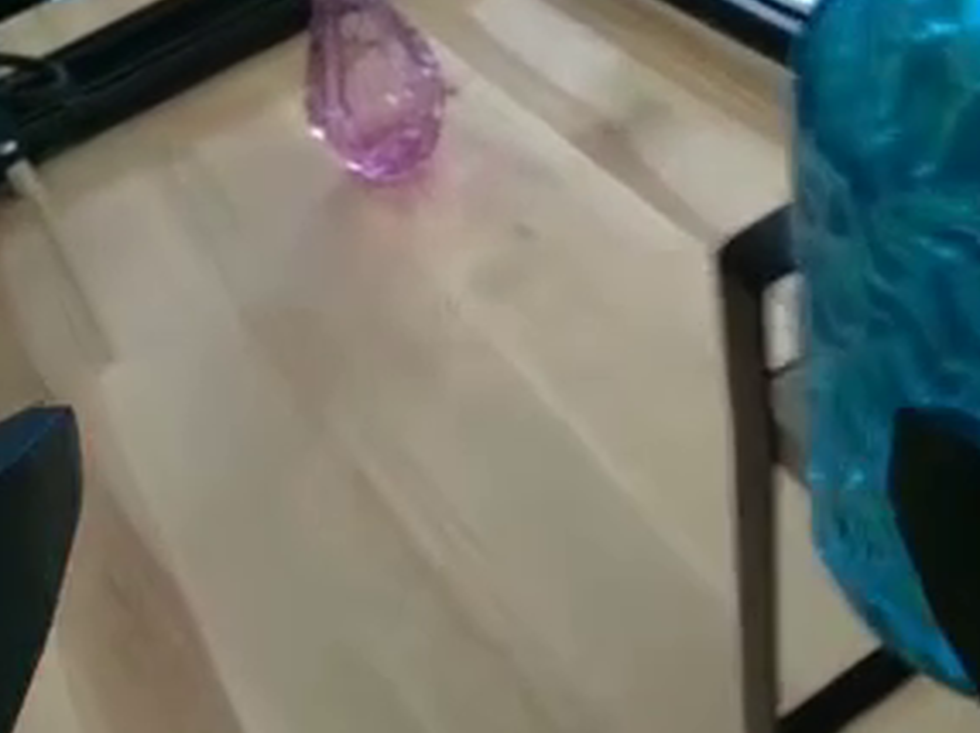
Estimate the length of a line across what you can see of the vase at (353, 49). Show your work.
Physical span: about 4.9 cm
Edge pixels: (308, 57), (423, 39)
Span in pixels = sqrt((423 - 308)^2 + (57 - 39)^2) = 116 px
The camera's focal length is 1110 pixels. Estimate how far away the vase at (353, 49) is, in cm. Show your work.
Distance = focal length * physical span / span in pixels = 1110 * 4.9 / 116 = 46.9 cm
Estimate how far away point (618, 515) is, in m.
0.34
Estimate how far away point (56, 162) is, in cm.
57.9
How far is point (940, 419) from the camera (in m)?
0.10
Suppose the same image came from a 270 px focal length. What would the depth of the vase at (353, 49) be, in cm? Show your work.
Distance = focal length * physical span / span in pixels = 270 * 4.9 / 116 = 11.4 cm
